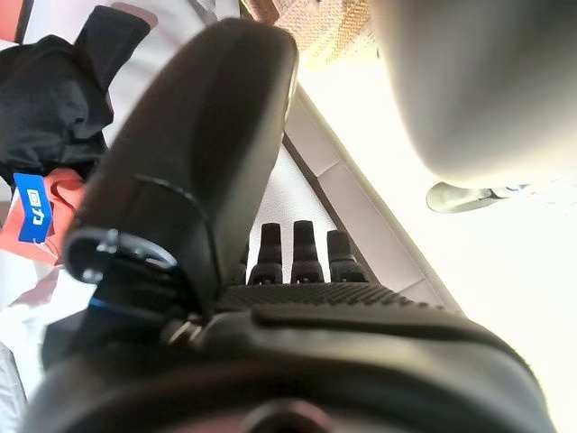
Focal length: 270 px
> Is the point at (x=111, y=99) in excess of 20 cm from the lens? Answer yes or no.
yes
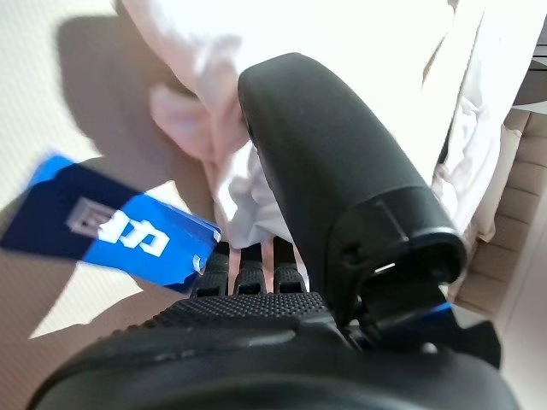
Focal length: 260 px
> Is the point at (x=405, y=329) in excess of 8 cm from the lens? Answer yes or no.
no
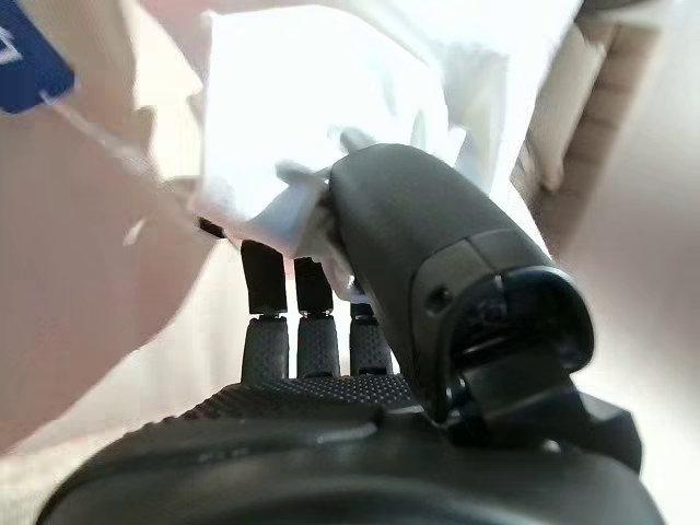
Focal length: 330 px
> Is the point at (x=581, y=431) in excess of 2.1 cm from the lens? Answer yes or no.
yes
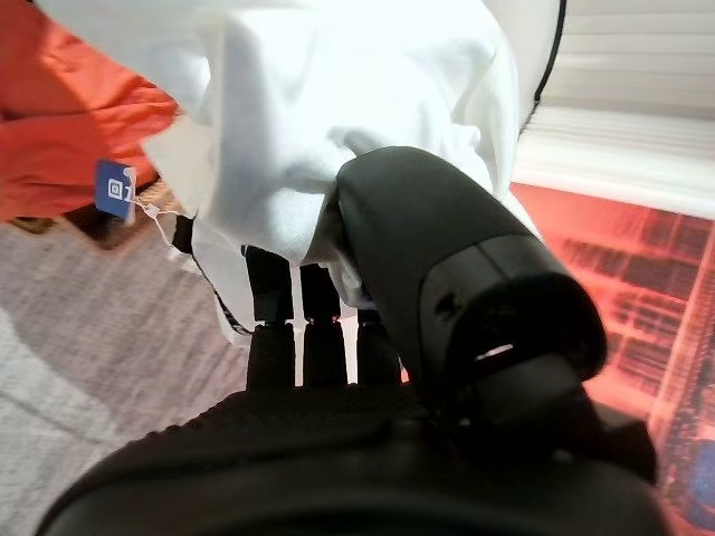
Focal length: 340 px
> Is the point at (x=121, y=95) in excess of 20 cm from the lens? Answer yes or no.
yes
